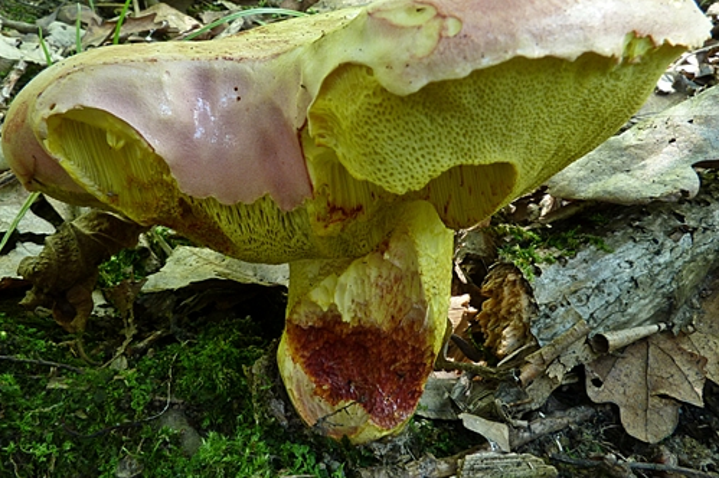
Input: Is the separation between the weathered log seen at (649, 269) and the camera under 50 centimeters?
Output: yes
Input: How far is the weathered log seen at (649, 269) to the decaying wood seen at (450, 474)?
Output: ~6.9 centimeters
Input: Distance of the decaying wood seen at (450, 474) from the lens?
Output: Roughly 16.8 centimeters.
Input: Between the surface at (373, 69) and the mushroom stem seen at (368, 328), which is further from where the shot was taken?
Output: The mushroom stem seen at (368, 328) lies farther out.
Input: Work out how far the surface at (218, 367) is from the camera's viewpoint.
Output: Maybe 17.9 centimeters.
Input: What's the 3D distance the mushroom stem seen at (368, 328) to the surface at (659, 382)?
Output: Roughly 7.2 centimeters in a straight line.
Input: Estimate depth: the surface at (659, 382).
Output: About 19.1 centimeters from the camera.
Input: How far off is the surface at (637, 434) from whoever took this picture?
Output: It's 18.3 centimeters away.
